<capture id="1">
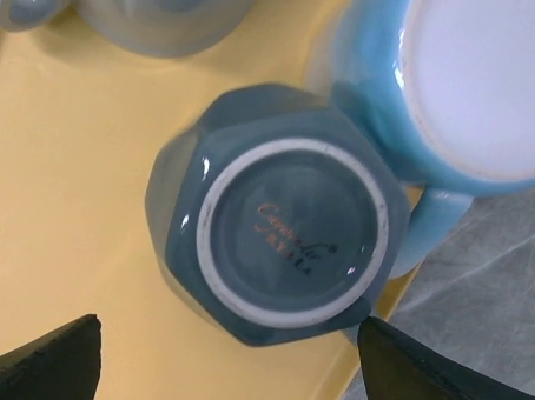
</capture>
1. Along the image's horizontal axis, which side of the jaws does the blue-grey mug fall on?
right
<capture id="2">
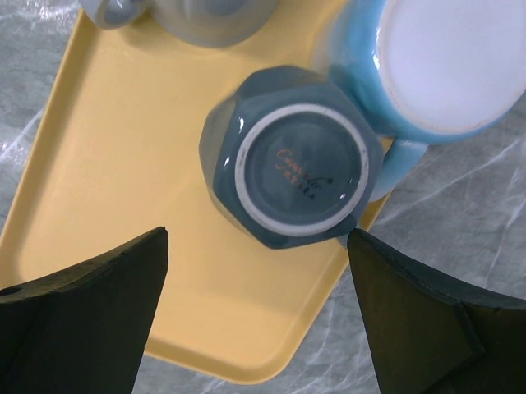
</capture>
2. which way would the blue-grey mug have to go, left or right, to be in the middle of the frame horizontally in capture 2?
left
